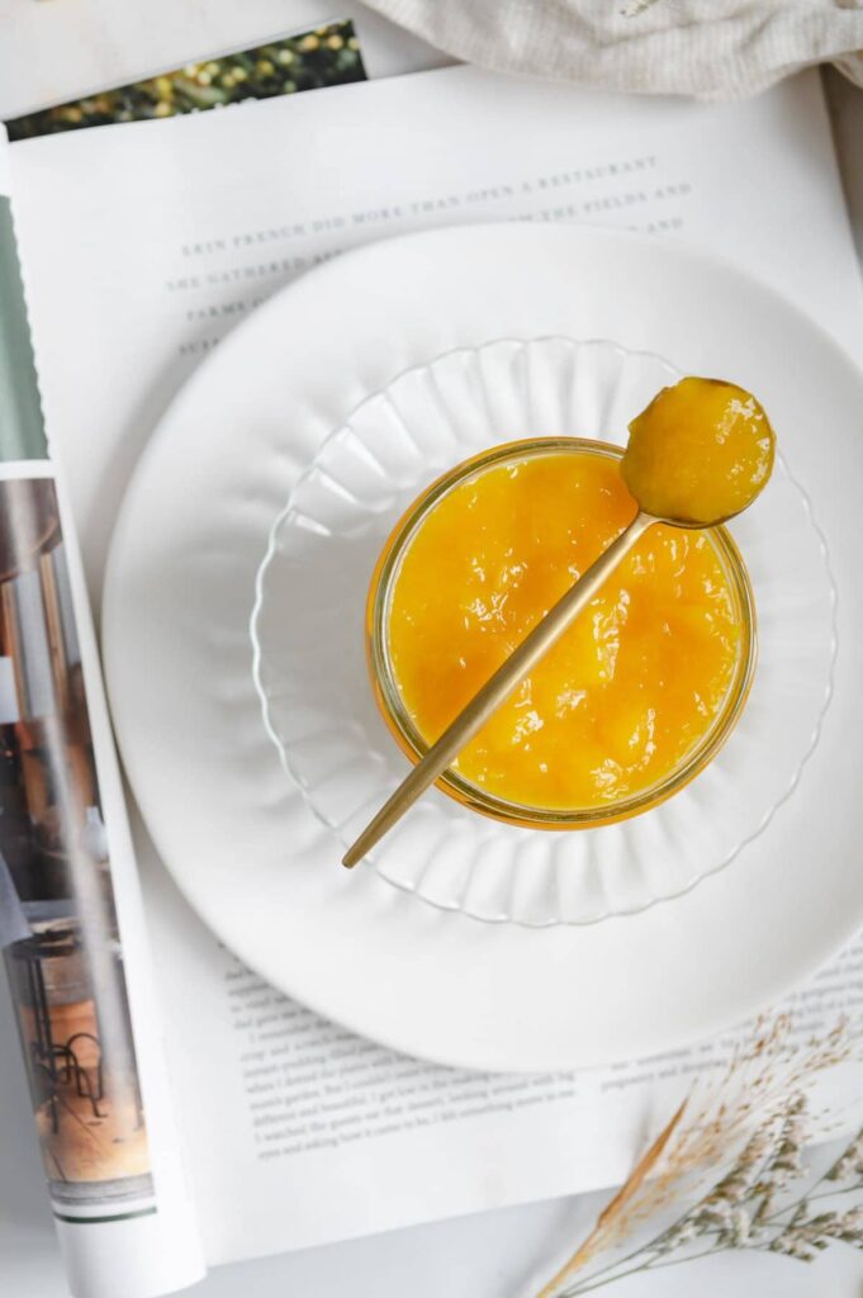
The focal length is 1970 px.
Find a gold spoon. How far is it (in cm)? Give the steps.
Pixel: (678, 498)
Endpoints: (346, 865), (748, 393)
Size in pixels = sqrt((748 - 346)^2 + (865 - 393)^2) = 620 px
Real size ≈ 12.8 cm
Distance = focal length * real size / size in pixels = 1970 * 12.8 / 620 = 40.7 cm
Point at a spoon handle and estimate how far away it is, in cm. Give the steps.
Pixel: (497, 688)
Endpoints: (344, 865), (648, 515)
Size in pixels = sqrt((648 - 344)^2 + (865 - 515)^2) = 464 px
Real size ≈ 9.4 cm
Distance = focal length * real size / size in pixels = 1970 * 9.4 / 464 = 39.9 cm
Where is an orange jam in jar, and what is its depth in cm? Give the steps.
Pixel: (594, 672)
Endpoints: (412, 508), (703, 762)
Size in pixels = sqrt((703 - 412)^2 + (762 - 508)^2) = 386 px
Real size ≈ 8.4 cm
Distance = focal length * real size / size in pixels = 1970 * 8.4 / 386 = 42.9 cm
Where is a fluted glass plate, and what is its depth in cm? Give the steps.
Pixel: (345, 701)
Endpoints: (325, 441), (724, 862)
Size in pixels = sqrt((724 - 325)^2 + (862 - 441)^2) = 580 px
Real size ≈ 14.1 cm
Distance = focal length * real size / size in pixels = 1970 * 14.1 / 580 = 47.9 cm
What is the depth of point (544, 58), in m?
0.50
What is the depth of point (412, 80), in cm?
50.5
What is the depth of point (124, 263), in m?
0.50
